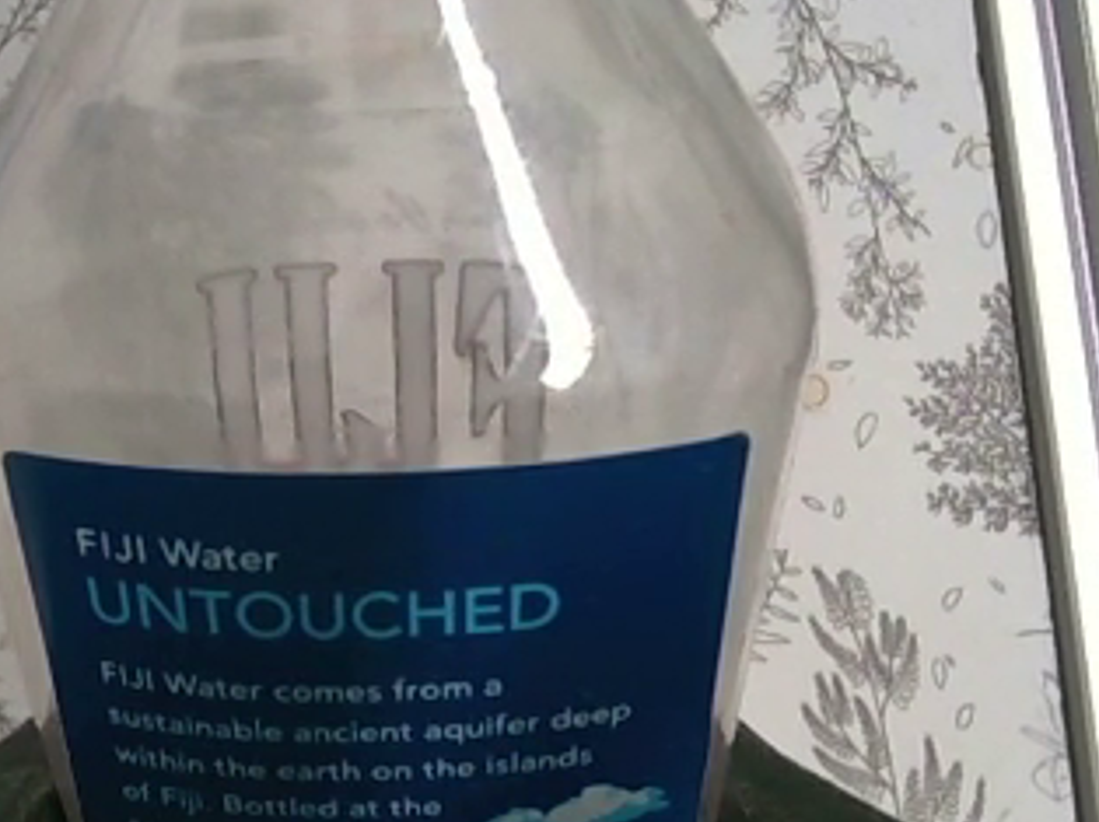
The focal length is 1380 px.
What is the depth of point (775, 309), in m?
0.08
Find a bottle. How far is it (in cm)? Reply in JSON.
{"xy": [376, 292], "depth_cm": 7.2}
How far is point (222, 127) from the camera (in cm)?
7.3
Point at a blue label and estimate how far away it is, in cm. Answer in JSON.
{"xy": [390, 718], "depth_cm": 8.0}
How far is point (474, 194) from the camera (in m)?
0.07
